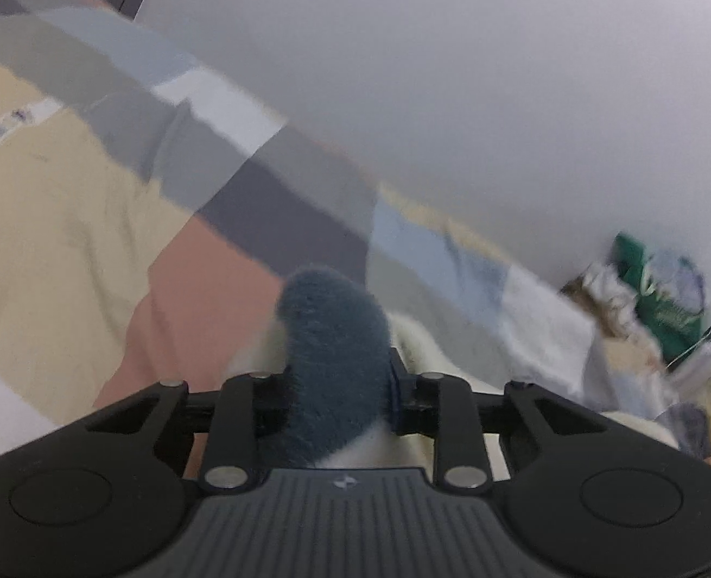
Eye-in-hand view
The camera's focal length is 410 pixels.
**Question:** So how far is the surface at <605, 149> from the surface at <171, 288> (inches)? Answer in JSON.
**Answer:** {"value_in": 46.7}

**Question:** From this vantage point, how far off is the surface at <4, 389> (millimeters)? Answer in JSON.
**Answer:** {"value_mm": 146}

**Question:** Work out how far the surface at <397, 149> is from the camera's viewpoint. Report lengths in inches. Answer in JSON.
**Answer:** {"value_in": 41.0}

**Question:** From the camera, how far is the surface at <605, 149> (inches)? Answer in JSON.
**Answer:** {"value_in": 38.3}

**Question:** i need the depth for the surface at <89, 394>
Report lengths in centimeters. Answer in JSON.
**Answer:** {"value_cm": 17.9}

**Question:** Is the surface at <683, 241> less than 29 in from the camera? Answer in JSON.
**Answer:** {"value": false}

